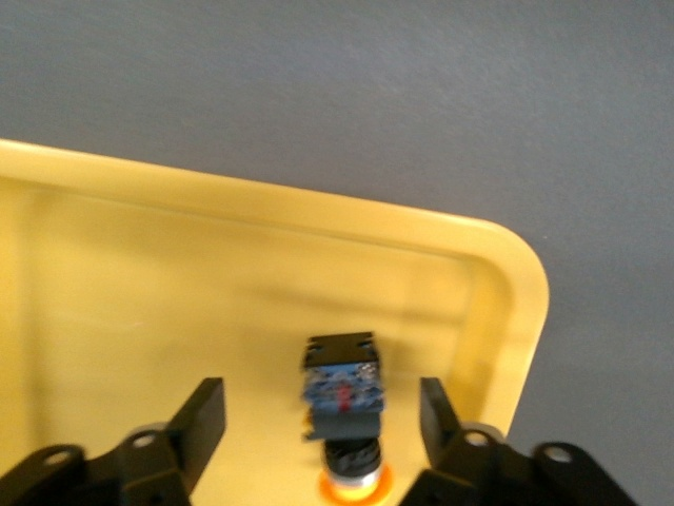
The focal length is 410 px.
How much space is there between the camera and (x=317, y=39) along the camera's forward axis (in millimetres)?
168

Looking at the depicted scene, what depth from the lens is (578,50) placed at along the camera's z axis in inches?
6.54

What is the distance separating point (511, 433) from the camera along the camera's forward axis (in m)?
0.22

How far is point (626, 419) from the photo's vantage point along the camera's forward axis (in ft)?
0.69

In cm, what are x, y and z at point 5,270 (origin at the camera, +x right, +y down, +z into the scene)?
(-15.9, 0.8, 19.3)

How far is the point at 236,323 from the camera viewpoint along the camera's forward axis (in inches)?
7.93

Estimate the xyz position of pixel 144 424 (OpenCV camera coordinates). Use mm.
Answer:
(-105, 92, 218)

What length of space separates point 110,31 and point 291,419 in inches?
7.86

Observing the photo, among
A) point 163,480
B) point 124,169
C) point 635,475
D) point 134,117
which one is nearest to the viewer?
point 163,480

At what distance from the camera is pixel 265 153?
180mm

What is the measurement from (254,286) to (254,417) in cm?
7.5

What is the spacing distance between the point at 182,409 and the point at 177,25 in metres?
0.15

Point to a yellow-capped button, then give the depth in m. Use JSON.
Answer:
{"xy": [342, 395], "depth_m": 0.177}

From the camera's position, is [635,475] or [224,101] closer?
[224,101]

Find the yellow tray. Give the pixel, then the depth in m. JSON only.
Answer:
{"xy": [158, 274], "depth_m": 0.195}

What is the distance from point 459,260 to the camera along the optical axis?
188 millimetres

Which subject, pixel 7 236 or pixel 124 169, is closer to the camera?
pixel 124 169

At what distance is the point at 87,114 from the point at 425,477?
0.19 metres

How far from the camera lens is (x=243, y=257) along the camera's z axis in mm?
192
